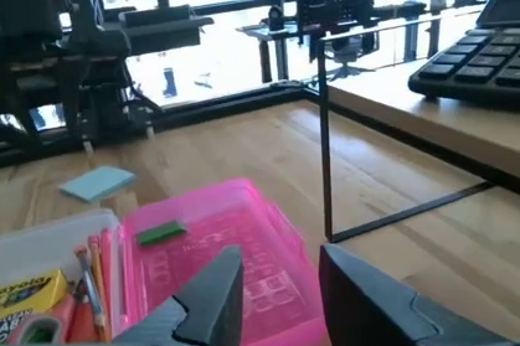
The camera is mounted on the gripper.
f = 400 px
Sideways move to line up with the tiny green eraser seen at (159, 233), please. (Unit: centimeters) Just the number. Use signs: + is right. -10.0
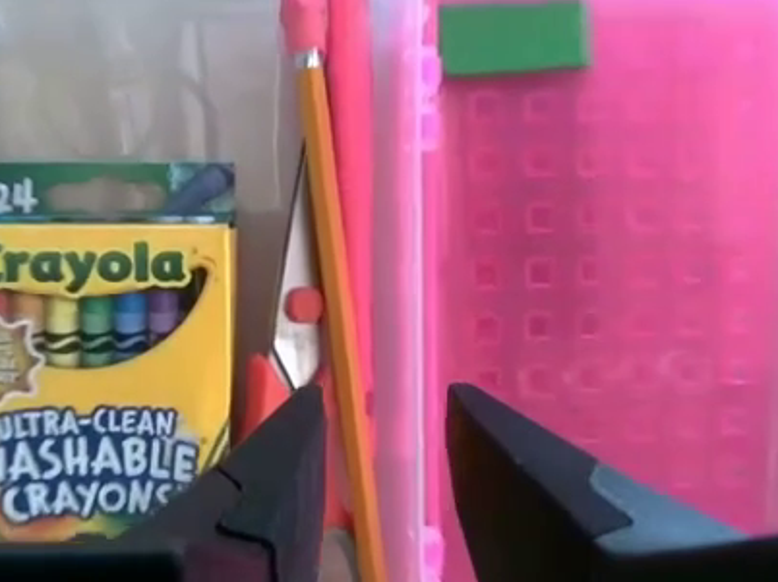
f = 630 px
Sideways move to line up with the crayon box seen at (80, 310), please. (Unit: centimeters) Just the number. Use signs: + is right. -7.2
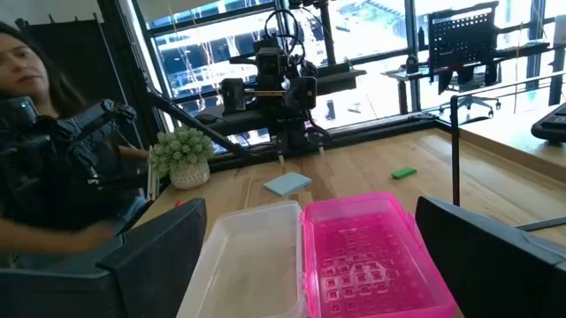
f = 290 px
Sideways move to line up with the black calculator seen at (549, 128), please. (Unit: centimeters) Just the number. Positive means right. +18.8
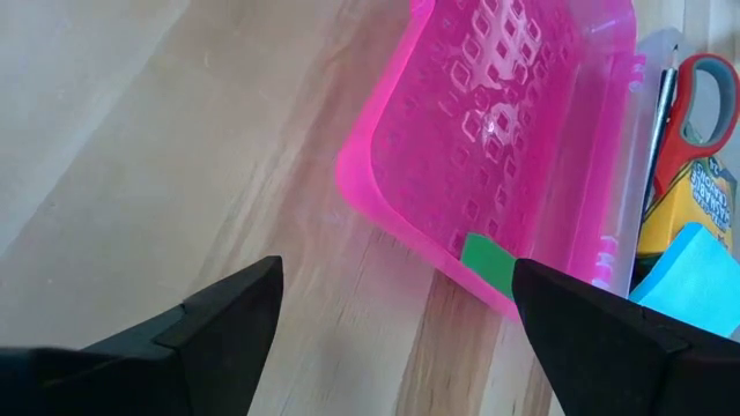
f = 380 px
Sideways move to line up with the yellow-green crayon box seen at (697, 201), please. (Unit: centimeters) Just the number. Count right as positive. +18.2
